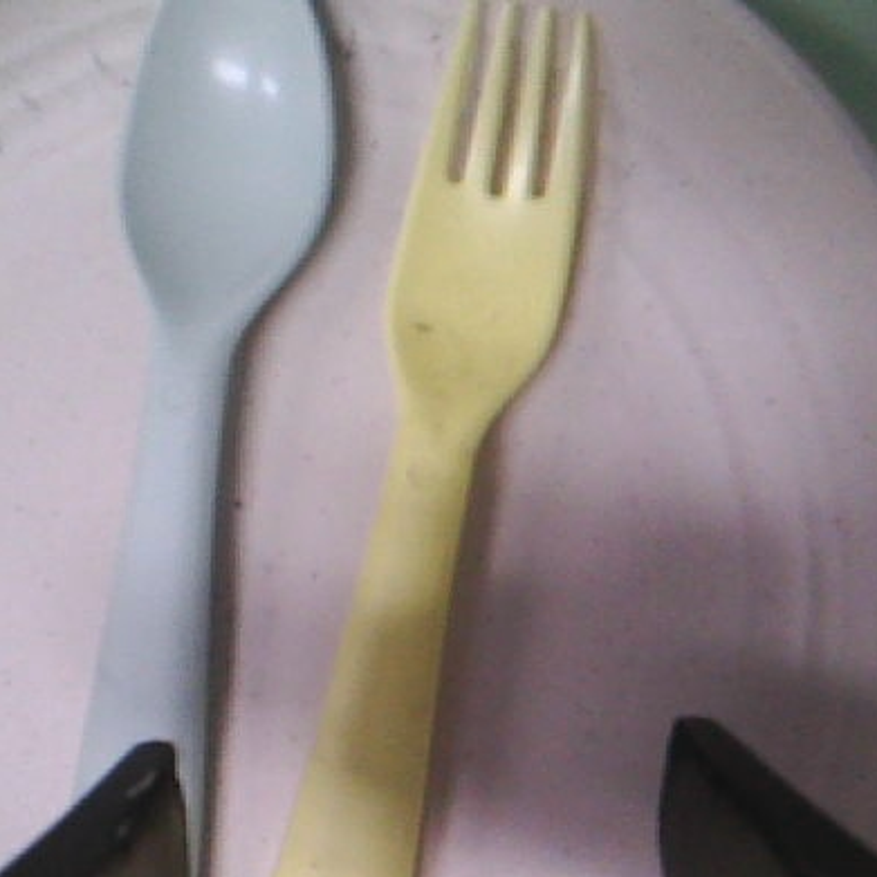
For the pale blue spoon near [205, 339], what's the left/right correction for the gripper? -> 0.033 metres to the left.
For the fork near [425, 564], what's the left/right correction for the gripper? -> 0.002 metres to the left.
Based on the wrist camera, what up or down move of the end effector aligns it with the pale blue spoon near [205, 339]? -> 0.039 metres up.
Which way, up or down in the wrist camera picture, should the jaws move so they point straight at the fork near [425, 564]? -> Up.
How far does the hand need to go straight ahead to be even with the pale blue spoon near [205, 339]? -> About 0.057 metres.
